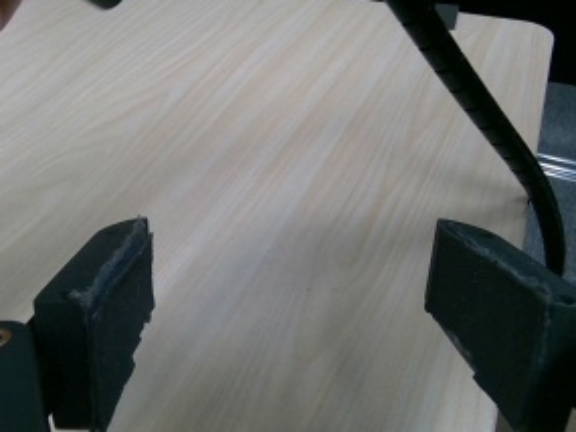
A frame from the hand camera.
Is it the case that pixel x=419, y=61 is closer to the camera than pixel x=235, y=136? Return a boolean.
Answer: false
Compute the depth of pixel x=568, y=235 in camera coordinates. In inches, please.
Answer: The camera is 42.5 inches from pixel x=568, y=235.
How far from the camera would you say pixel x=29, y=142 is? In inches, please.
Answer: 10.7 inches or so.
For this image, determine the depth of pixel x=302, y=245. In inches, please.
Answer: Approximately 8.4 inches.
Is pixel x=486, y=63 in excess of 7 inches from the lens? Return a boolean.
Answer: true
how far is it pixel x=512, y=87 to pixel x=486, y=63
In inches, please.
Answer: roughly 1.3 inches
depth from camera for pixel x=512, y=87
In inches, please.
Answer: I'd say 12.2 inches.
